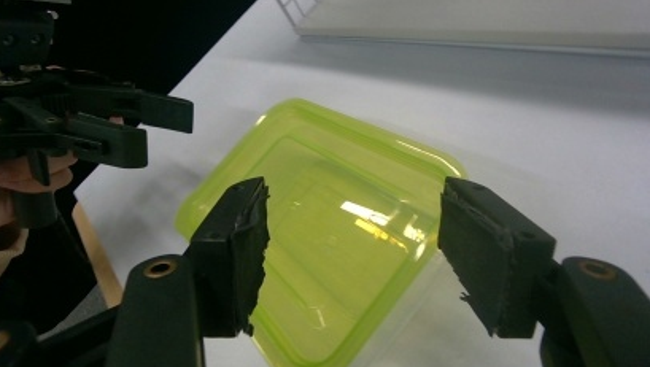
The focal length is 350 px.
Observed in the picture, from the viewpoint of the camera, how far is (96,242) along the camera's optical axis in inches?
14.68

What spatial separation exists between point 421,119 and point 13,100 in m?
0.25

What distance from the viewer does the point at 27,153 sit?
0.19 m

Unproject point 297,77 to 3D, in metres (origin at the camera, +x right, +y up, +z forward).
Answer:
(-0.026, 0.104, 0.337)

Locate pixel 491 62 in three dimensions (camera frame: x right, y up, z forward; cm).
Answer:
(11.1, 8.0, 22.8)

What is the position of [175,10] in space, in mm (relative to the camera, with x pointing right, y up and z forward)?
(-426, 494, 979)

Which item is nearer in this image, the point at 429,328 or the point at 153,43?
the point at 429,328

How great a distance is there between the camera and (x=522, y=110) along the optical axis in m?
0.20

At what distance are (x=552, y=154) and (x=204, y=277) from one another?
7.11 inches

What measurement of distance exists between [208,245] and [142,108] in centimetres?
22.2

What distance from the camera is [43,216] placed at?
0.853 ft

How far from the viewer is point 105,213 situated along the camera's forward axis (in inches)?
14.72

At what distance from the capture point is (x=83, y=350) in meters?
0.06

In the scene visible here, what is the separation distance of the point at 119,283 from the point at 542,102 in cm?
34.2

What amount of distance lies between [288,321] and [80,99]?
0.20m

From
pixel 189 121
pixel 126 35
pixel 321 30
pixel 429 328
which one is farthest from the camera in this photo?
pixel 126 35

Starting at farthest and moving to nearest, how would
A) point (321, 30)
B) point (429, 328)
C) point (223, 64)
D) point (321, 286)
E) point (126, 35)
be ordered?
point (126, 35), point (223, 64), point (321, 30), point (321, 286), point (429, 328)

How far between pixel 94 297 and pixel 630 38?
5.626 ft

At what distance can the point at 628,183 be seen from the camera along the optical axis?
0.15 metres

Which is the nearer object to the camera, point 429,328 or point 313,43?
point 429,328

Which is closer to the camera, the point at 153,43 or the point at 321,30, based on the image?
the point at 321,30

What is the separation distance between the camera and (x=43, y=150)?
7.30 inches

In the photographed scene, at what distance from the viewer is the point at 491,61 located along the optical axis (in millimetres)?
229
